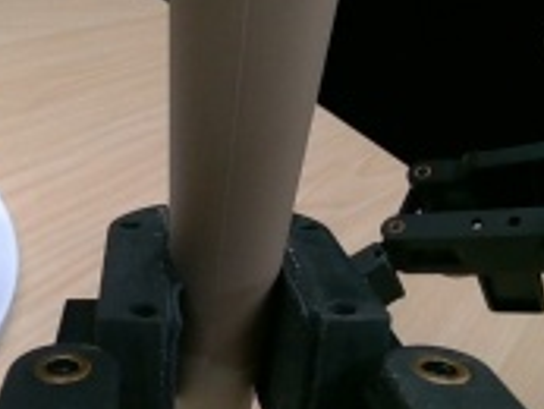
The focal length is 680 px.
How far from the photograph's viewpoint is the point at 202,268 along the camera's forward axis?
0.090 m

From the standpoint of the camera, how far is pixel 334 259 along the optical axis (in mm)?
99

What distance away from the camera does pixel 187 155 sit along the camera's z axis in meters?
0.081

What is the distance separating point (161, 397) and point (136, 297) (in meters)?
0.013

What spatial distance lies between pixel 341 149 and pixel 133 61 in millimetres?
170

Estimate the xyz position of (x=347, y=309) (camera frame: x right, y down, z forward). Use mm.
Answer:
(9, 13, 87)

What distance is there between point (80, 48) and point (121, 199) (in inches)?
6.61

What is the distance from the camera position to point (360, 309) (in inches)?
3.36

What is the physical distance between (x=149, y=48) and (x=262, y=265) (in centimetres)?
47.6

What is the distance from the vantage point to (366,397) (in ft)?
0.273

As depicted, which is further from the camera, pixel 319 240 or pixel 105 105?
pixel 105 105

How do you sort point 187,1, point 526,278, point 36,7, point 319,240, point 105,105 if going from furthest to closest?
point 36,7
point 105,105
point 526,278
point 319,240
point 187,1

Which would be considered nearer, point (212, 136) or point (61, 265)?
point (212, 136)

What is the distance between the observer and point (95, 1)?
56.7 cm

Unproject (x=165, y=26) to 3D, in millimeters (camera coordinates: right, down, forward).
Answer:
(-91, -149, 581)

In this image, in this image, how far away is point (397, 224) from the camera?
23.1cm

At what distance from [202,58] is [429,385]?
4.3 cm

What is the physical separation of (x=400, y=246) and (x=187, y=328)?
140 mm

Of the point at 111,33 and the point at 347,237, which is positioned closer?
the point at 347,237

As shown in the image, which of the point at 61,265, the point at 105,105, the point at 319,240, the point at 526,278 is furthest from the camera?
the point at 105,105

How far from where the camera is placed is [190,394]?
10.5cm

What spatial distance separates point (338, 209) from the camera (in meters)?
0.466

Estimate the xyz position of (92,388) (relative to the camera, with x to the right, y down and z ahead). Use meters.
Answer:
(-0.019, 0.020, 0.070)
